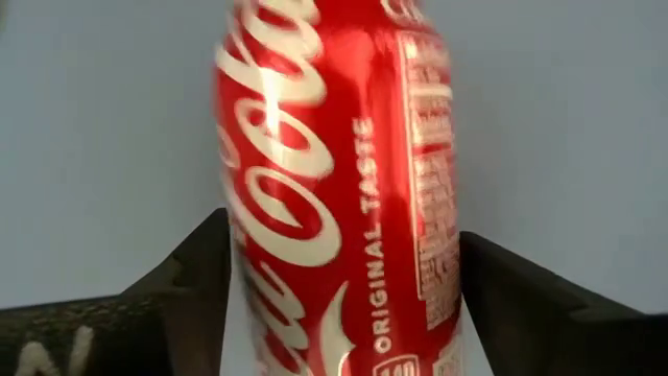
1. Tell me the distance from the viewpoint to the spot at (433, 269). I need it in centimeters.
Along the camera's viewing axis, the spot at (433, 269) is 7.4 cm out.
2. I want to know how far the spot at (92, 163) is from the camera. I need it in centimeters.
The distance from the camera to the spot at (92, 163) is 13.0 cm.
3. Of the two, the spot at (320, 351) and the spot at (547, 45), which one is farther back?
Of the spot at (320, 351) and the spot at (547, 45), the one farther from the camera is the spot at (547, 45).
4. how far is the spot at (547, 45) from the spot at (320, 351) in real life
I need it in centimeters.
The straight-line distance between the spot at (320, 351) and the spot at (547, 45) is 12.7 cm.
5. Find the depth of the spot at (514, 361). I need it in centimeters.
Relative to the camera, the spot at (514, 361) sits at a depth of 7.2 cm.
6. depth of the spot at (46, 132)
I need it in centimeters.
The camera sees the spot at (46, 132) at a depth of 12.8 cm.
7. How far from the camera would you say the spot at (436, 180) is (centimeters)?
From the lens, the spot at (436, 180) is about 7.4 cm away.
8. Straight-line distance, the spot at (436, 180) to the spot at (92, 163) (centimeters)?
The spot at (436, 180) and the spot at (92, 163) sit about 13.1 cm from each other.
